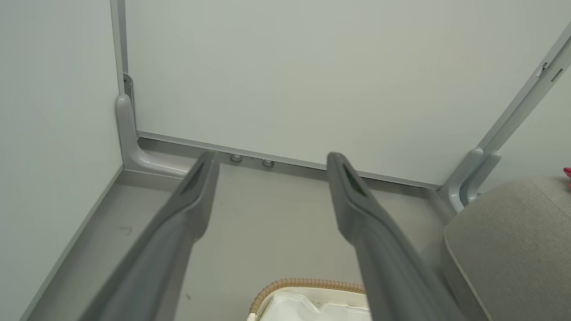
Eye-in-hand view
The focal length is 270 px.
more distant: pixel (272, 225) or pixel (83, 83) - pixel (272, 225)
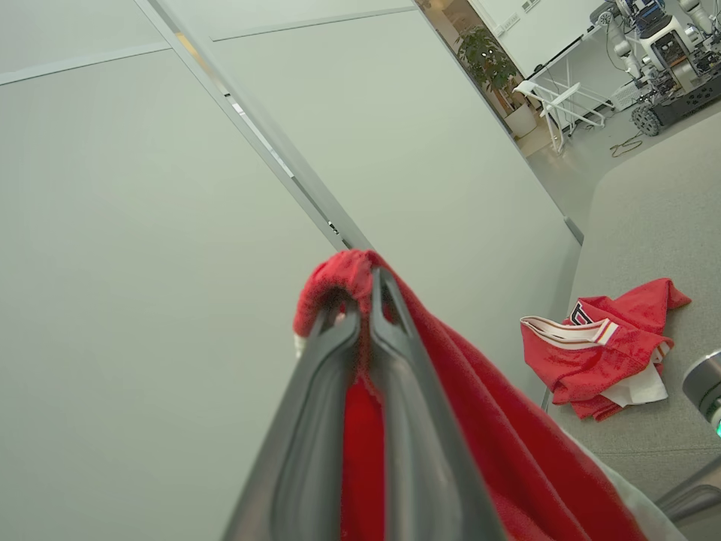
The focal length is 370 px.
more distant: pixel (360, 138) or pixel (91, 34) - pixel (360, 138)
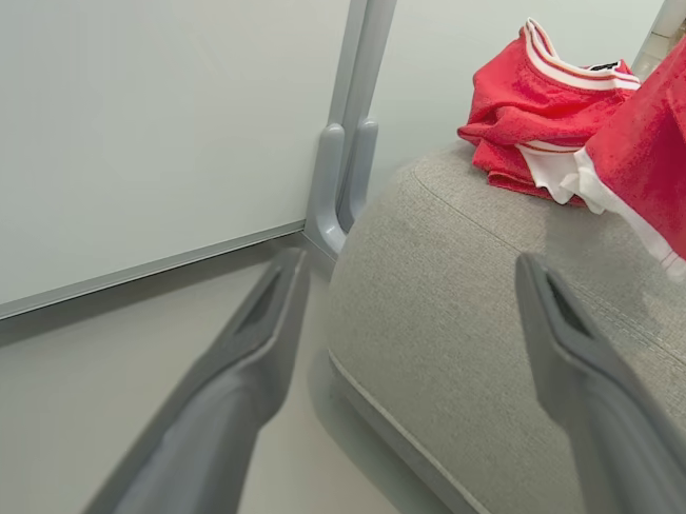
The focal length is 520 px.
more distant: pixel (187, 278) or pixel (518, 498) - pixel (187, 278)
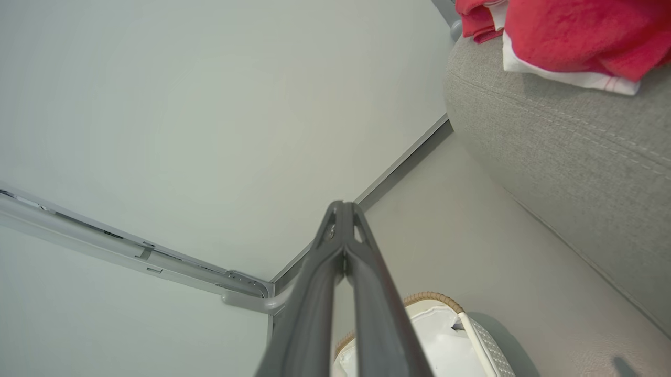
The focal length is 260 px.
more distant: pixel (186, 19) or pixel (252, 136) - pixel (252, 136)
